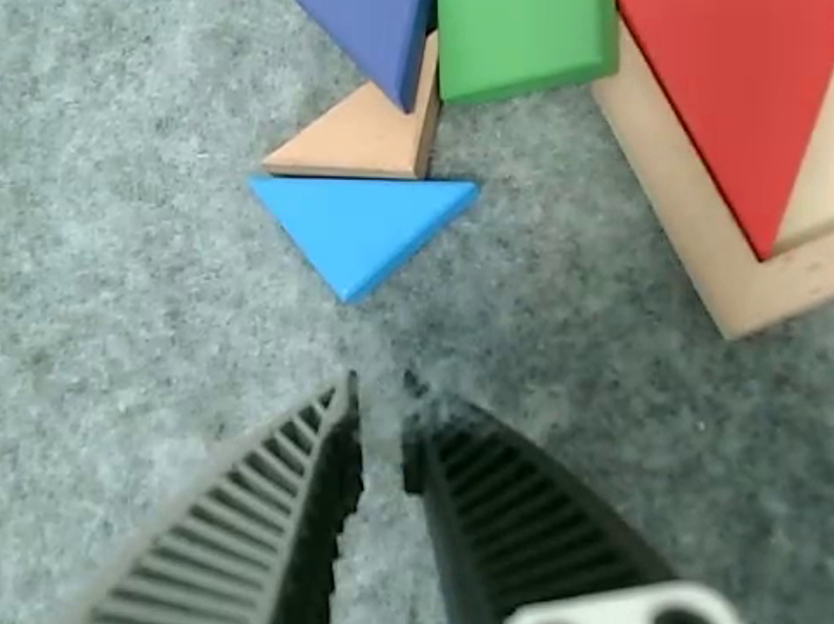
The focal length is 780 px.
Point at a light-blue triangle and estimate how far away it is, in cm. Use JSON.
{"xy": [357, 222], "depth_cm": 15.7}
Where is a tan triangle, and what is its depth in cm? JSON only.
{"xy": [367, 140], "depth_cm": 16.1}
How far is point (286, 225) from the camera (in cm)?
16.1
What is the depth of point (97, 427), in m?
0.171
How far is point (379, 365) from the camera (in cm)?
15.9
